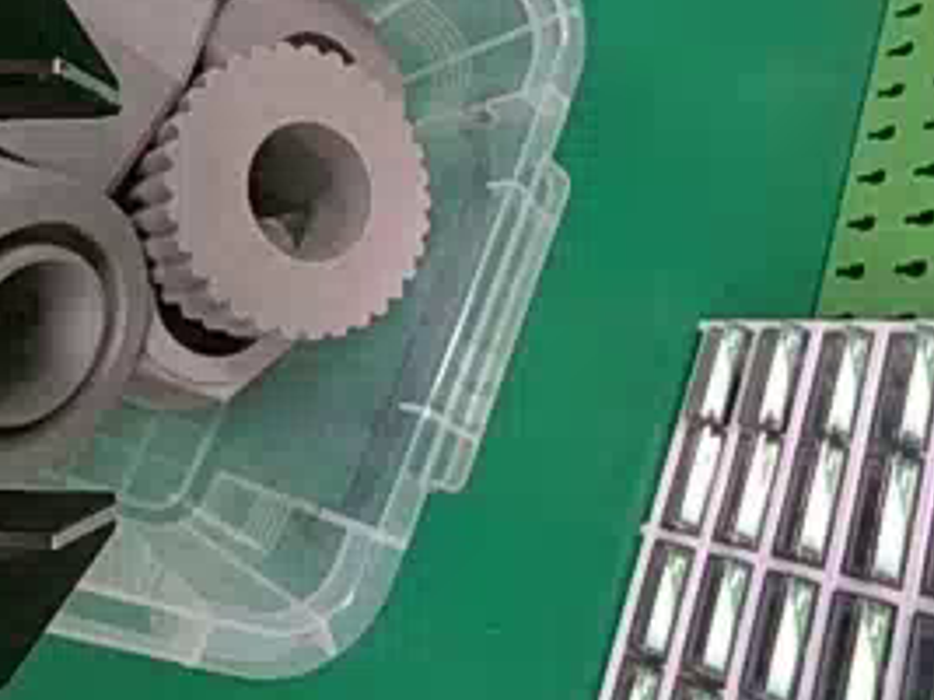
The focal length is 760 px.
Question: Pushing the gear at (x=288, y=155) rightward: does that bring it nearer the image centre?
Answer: yes

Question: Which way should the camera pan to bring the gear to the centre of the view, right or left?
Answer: left

